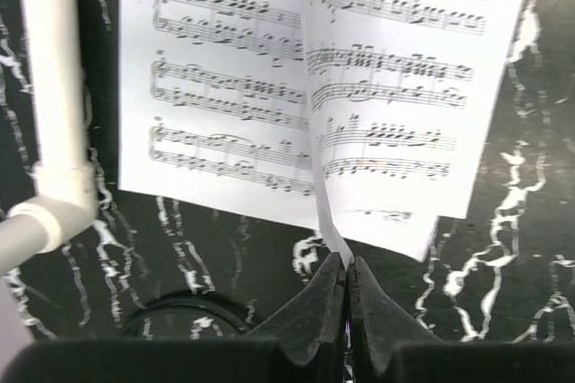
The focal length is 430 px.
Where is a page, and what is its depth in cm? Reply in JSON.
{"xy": [409, 25], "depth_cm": 23.6}
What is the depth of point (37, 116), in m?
0.26
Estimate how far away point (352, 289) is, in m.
0.11
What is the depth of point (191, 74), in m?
0.26
